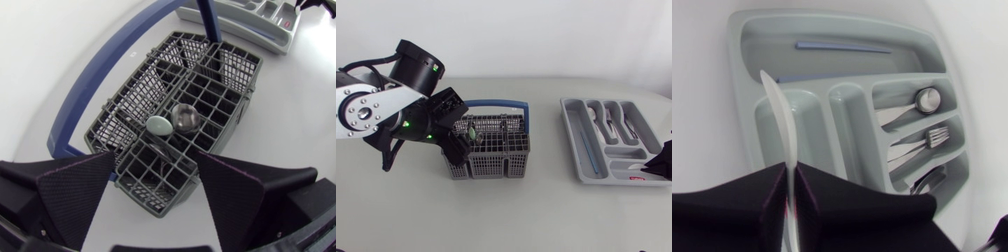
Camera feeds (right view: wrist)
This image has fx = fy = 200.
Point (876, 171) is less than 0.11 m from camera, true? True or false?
False

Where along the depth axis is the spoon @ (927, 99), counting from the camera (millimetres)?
324

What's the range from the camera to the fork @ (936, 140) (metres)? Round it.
0.33

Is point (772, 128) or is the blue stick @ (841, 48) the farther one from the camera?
blue stick @ (841, 48)

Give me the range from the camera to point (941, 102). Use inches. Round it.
14

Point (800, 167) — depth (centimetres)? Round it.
9

